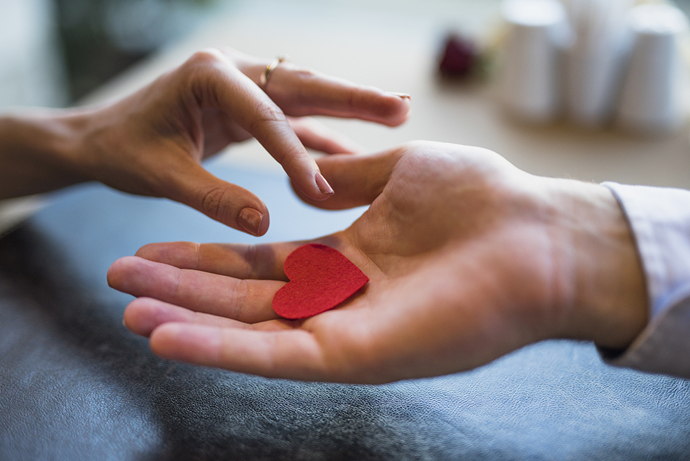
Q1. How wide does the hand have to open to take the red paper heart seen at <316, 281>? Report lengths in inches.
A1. Approximately 1 inch.

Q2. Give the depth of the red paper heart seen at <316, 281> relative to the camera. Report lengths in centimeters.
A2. 23 centimeters from the camera.

